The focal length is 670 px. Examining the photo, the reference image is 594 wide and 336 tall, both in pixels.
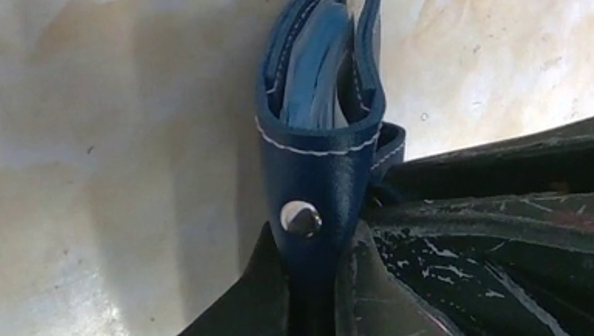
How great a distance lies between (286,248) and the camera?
0.355 ft

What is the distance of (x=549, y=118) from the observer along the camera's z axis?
260mm

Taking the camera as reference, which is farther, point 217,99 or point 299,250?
point 217,99

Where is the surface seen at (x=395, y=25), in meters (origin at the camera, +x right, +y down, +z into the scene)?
(0.027, -0.038, 0.179)

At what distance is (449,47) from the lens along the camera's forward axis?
19.9cm

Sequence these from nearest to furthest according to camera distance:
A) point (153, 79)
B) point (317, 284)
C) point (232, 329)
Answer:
point (232, 329) → point (317, 284) → point (153, 79)

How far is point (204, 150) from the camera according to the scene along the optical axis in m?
0.152

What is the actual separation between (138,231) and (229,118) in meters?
0.032

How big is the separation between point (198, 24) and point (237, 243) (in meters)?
0.058

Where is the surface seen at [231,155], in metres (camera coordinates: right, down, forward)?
(-0.015, -0.003, 0.157)

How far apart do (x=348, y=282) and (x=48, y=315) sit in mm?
71

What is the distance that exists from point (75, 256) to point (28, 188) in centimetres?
1.9

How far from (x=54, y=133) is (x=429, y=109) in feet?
0.381

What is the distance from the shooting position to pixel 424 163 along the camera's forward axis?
151mm

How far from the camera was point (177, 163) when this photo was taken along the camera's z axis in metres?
0.148

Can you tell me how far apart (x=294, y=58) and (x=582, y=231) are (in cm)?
5.7

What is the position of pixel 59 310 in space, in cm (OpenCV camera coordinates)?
(-5.0, 3.0, 14.2)

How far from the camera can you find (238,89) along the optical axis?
0.499 ft

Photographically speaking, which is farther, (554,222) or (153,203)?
(153,203)

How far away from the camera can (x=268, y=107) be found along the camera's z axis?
10.7cm

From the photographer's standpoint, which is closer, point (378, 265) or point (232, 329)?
point (232, 329)

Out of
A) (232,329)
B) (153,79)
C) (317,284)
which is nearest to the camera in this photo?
(232,329)

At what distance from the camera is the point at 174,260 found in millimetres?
158
